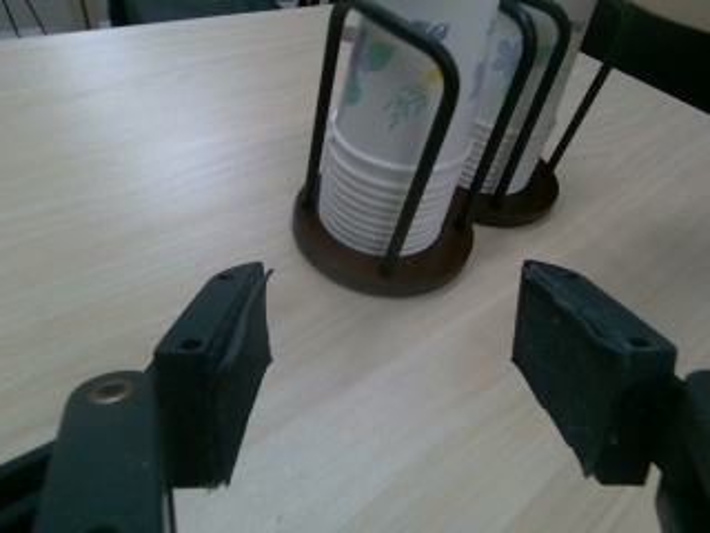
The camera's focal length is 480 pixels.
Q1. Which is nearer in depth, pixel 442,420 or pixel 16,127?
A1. pixel 442,420

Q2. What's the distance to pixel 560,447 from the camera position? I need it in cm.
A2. 21

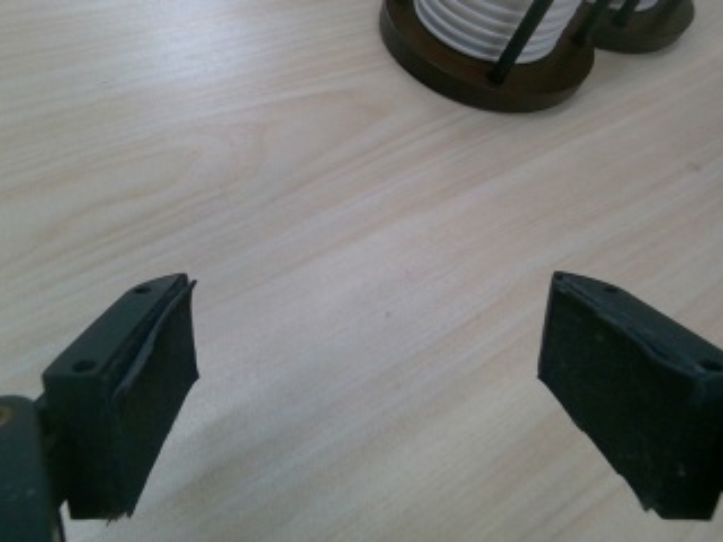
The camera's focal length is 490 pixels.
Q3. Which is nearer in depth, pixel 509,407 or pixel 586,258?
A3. pixel 509,407

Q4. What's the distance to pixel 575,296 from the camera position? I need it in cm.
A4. 9

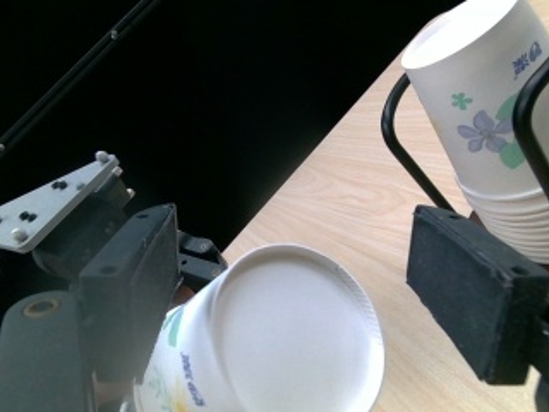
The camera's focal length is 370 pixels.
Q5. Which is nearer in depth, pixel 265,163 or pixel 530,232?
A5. pixel 530,232

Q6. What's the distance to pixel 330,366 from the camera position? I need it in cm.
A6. 10

